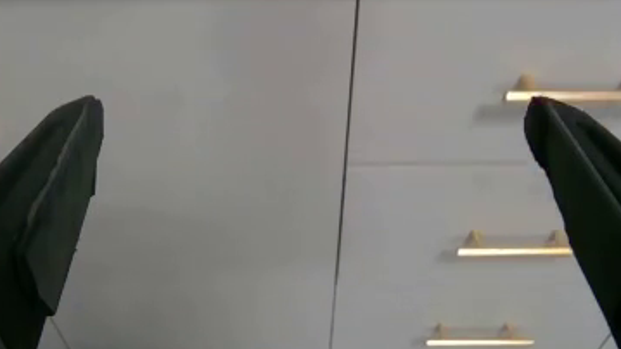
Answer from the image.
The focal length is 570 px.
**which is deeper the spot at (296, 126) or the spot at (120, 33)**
the spot at (296, 126)

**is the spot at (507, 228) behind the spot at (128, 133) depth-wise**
yes

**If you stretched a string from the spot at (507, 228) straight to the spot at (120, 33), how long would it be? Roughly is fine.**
roughly 458 mm

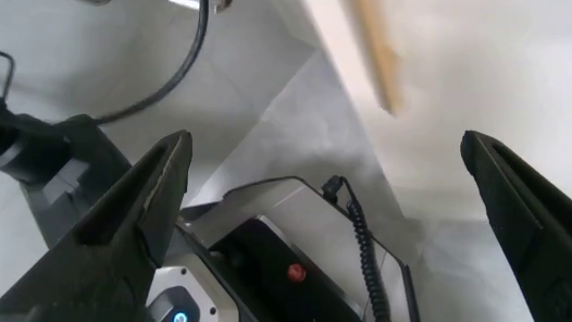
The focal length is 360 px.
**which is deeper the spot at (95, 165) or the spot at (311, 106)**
the spot at (311, 106)

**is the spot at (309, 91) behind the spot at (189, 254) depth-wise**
yes

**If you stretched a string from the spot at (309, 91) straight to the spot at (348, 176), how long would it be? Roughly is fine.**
roughly 267 mm

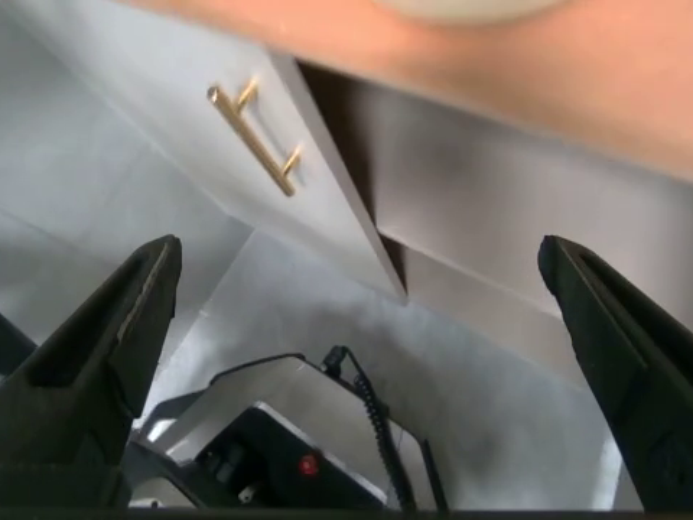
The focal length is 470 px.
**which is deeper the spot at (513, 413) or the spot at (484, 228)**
the spot at (513, 413)

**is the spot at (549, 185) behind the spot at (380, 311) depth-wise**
no

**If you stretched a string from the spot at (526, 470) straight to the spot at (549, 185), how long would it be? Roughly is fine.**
roughly 504 mm

